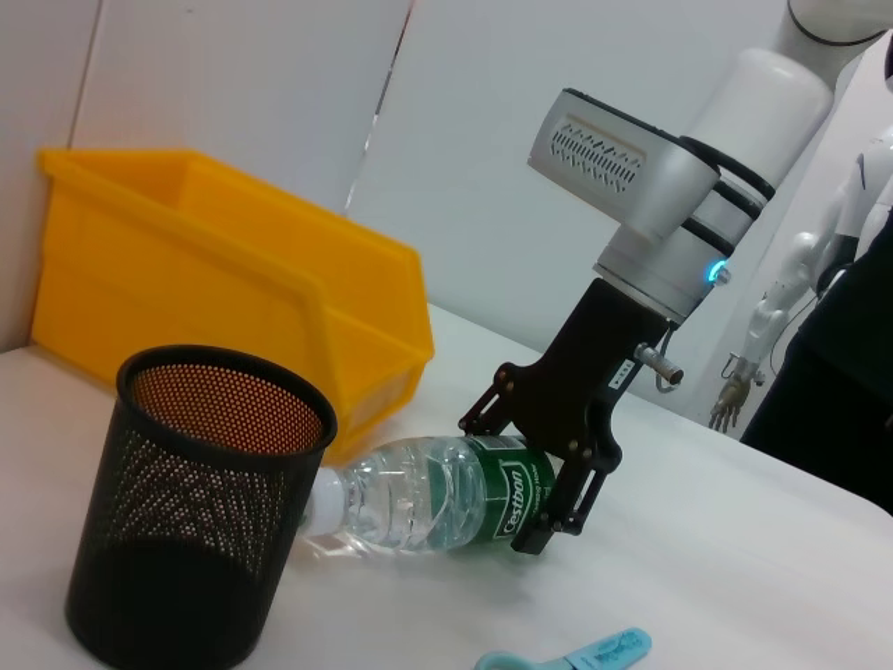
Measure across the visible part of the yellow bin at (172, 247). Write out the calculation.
True size ~ 23.5 cm
Edge pixels: (46, 230), (425, 364)
Size in pixels = sqrt((425 - 46)**2 + (364 - 230)**2) = 402 px
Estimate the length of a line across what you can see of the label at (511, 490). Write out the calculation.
True size ~ 5.1 cm
Edge pixels: (509, 438), (514, 534)
Size in pixels = sqrt((514 - 509)**2 + (534 - 438)**2) = 96 px
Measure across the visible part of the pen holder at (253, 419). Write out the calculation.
True size ~ 7.5 cm
Edge pixels: (94, 491), (294, 537)
Size in pixels = sqrt((294 - 94)**2 + (537 - 491)**2) = 205 px
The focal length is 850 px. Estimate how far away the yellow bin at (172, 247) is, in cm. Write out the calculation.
Distance from the camera = focal length * true size / size in pixels = 850 * 23.5 / 402 = 49.7 cm
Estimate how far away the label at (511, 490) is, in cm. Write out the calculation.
Distance from the camera = focal length * true size / size in pixels = 850 * 5.1 / 96 = 45.2 cm
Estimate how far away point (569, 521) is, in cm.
46.1
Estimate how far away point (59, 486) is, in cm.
40.7
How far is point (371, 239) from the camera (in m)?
0.561
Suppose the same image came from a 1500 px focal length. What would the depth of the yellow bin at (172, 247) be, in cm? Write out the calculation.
Distance from the camera = focal length * true size / size in pixels = 1500 * 23.5 / 402 = 87.7 cm
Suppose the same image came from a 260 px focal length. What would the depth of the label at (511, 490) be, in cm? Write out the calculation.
Distance from the camera = focal length * true size / size in pixels = 260 * 5.1 / 96 = 13.8 cm
